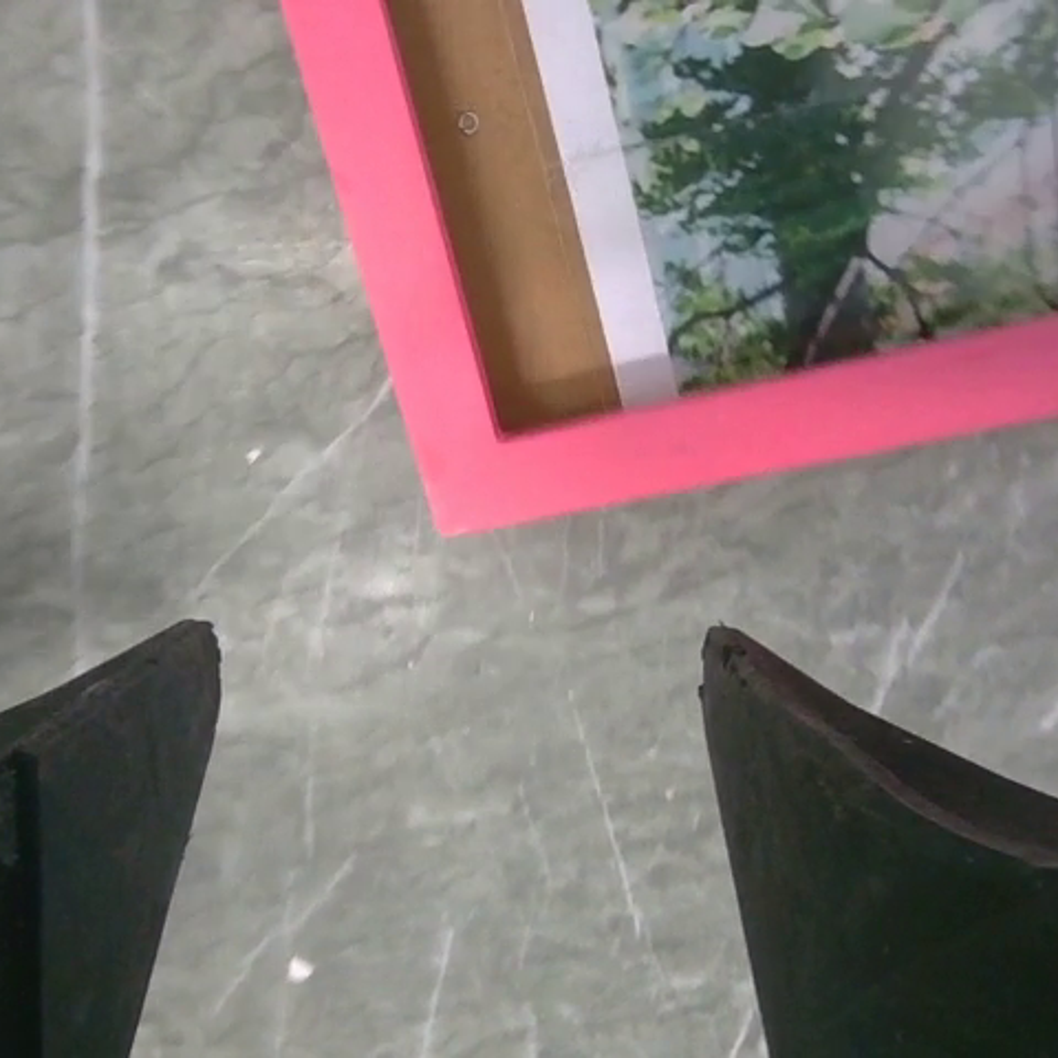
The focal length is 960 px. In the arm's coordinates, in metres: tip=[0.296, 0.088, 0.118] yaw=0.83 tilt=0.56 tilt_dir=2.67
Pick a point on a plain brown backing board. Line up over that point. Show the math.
Plain brown backing board: at (466, 49)
Going straight down, the gripper lands at: (530, 489)
Offset right in the picture ≈ -0.017 m
Offset up in the picture ≈ 0.097 m
Picture right, in the arm's axes = (cos(yaw), sin(yaw)) = (cos(0.83), sin(0.83)) = (0.675, 0.738)
Picture up, in the arm's axes = (-sin(yaw), cos(yaw)) = (-0.738, 0.675)
Move = offset right · picture right + offset up · picture up = -0.017 · (0.675, 0.738) + 0.097 · (-0.738, 0.675) = (-0.083, 0.053) m
New position = tip + move = (0.296, 0.088) + (-0.083, 0.053) = (0.213, 0.141) m
Distance to move = √((-0.083)² + 0.053²) = 0.098 m
Lined up before the move (within 0.02 m)? 0.098 ≥ 0.02, so no
